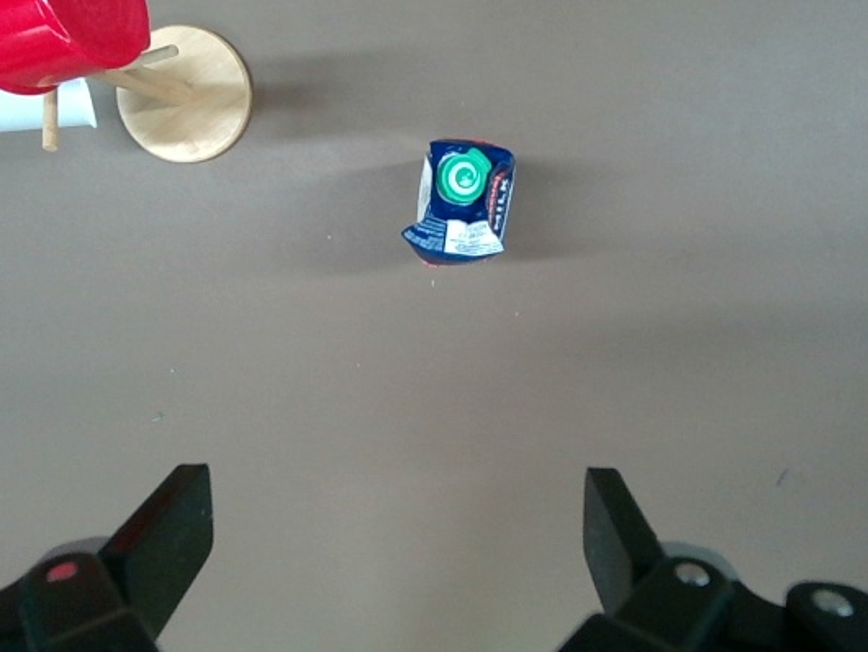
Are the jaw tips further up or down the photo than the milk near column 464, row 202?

The jaw tips are further down in the photo.

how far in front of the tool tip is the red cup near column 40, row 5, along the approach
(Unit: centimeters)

Around 13.5 centimeters to go.

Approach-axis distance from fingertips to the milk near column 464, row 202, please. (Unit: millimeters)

249 millimeters from the fingertips.

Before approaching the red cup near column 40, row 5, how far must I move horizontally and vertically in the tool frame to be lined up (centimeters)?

Move the gripper 17.0 centimeters to the left and 16.9 centimeters up.

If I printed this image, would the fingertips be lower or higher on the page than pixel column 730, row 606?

In the image, the fingertips appear higher than pixel column 730, row 606.

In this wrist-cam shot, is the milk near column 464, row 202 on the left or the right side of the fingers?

Right, judging by the image.

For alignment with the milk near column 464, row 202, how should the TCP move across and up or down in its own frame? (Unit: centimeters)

To center the milk near column 464, row 202 on the tool axis, the gripper moves 2.7 centimeters to the right and 8.1 centimeters up.

